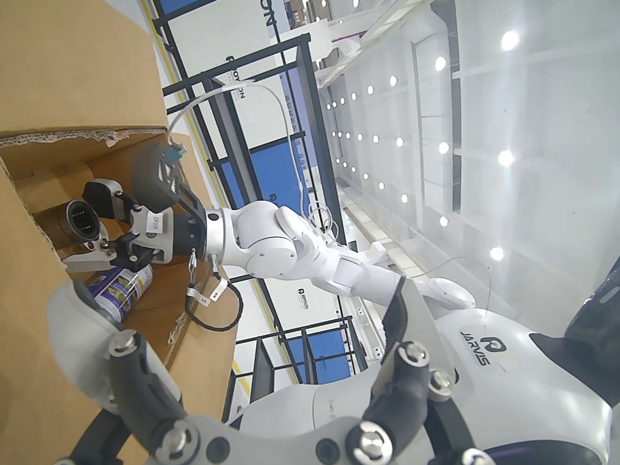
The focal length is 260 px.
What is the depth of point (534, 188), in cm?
352.2
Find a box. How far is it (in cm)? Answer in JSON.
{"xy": [68, 105], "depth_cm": 19.8}
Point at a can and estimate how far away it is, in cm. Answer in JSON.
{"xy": [118, 288], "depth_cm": 34.8}
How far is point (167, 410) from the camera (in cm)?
6.7
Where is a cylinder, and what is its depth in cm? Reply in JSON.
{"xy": [70, 223], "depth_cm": 28.2}
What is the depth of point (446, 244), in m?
5.213
